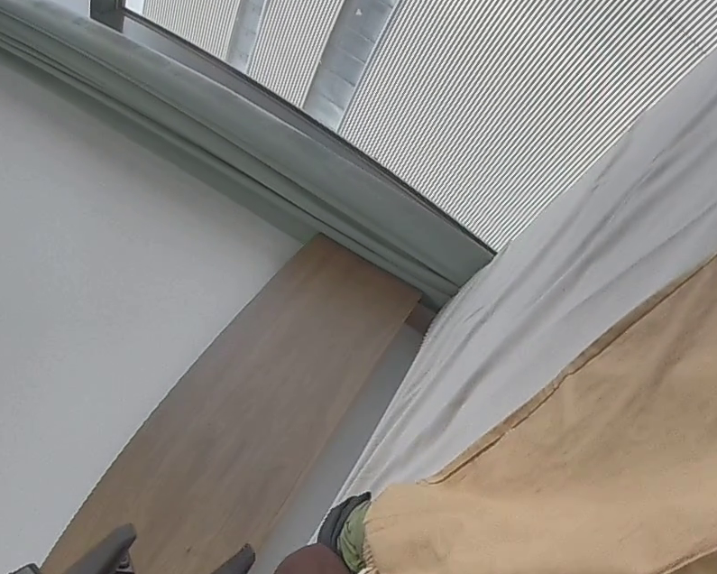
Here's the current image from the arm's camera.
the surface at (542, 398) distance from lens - 39 cm
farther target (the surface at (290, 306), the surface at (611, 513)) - The surface at (290, 306)
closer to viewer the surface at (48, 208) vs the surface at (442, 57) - The surface at (442, 57)
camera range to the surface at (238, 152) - 148 cm
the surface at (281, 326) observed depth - 131 cm
